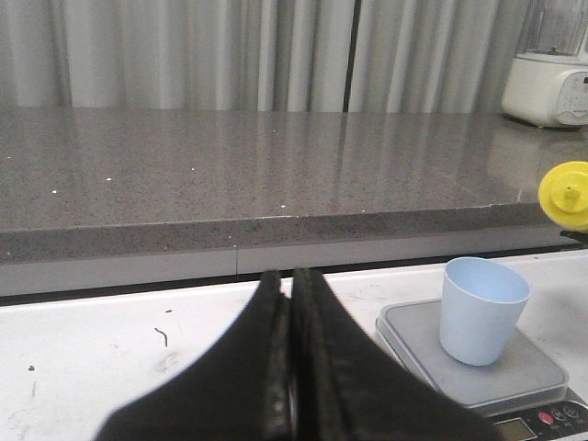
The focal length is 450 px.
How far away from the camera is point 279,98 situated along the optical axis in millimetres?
1210

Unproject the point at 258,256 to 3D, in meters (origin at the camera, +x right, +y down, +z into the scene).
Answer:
(-0.049, 0.076, 0.605)

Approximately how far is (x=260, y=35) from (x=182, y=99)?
251mm

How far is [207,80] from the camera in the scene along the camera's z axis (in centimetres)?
113.6

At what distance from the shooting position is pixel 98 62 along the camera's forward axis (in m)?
1.04

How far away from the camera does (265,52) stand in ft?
3.69

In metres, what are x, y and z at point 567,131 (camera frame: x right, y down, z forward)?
(0.699, -0.175, 1.166)

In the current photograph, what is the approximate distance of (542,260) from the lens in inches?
28.38

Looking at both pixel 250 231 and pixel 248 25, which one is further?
pixel 248 25

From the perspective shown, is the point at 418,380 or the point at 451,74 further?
the point at 451,74

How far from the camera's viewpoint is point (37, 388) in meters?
0.42

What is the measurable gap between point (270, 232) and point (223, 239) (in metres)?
0.06

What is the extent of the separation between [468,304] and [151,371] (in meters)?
0.31

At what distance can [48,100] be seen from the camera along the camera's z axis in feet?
3.50

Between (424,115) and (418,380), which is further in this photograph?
(424,115)

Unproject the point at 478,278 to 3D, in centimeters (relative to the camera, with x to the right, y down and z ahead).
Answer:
(18.2, 7.8, 45.1)

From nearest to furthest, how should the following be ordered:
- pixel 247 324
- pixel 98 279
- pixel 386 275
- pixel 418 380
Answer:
pixel 418 380 → pixel 247 324 → pixel 98 279 → pixel 386 275

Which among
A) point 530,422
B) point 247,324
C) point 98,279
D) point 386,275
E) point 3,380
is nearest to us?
point 247,324

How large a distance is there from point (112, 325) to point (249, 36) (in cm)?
82.8

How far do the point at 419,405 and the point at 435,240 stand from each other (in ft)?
2.12

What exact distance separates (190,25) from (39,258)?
0.74 m

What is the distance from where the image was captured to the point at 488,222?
2.219 feet

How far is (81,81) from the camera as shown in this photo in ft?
3.44
